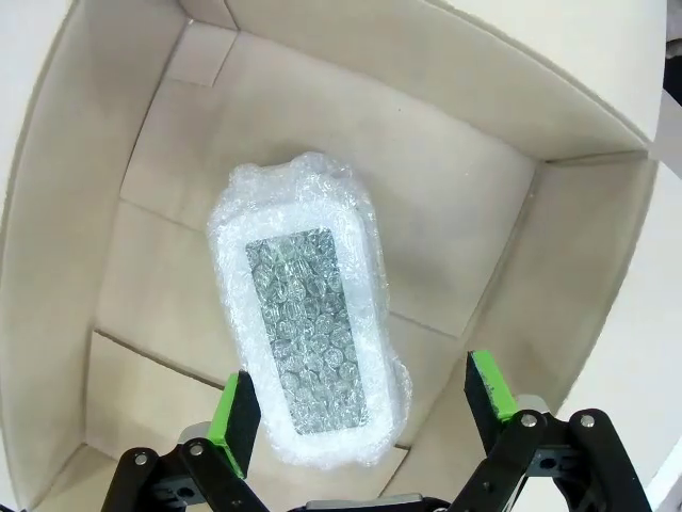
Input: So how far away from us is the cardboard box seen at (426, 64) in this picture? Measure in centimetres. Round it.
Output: It's about 16 centimetres away.
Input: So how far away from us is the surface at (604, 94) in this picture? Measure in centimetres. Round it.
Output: It's about 11 centimetres away.
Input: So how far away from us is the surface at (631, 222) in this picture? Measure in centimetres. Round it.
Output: It's about 13 centimetres away.
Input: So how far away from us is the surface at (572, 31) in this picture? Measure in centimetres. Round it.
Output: It's about 11 centimetres away.
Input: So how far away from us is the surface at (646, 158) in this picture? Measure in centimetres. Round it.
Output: It's about 12 centimetres away.
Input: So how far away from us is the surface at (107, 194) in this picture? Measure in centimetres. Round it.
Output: It's about 21 centimetres away.
